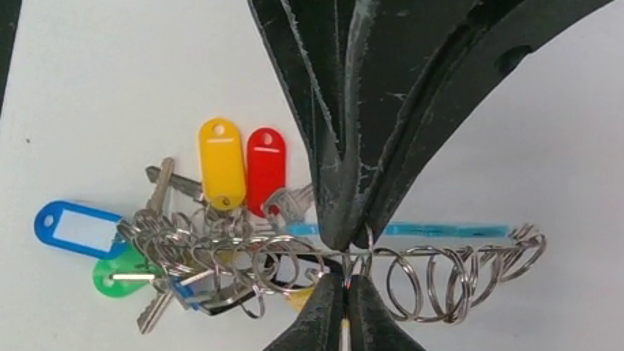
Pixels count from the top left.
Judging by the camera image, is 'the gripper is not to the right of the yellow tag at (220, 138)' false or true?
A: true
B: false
B

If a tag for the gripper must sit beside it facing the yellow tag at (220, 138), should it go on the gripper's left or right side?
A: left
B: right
A

